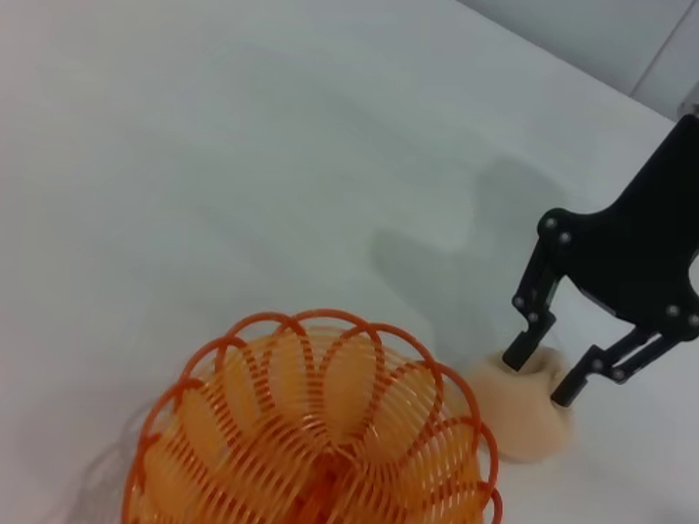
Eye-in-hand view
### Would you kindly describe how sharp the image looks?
The image is somewhat soft and slightly blurry, with little fine detail on the pale surface.

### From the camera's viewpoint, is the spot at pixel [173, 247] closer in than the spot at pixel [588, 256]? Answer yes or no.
No

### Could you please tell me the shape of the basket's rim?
Round with scalloped loops

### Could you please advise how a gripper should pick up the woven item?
Gently grip it by the rim

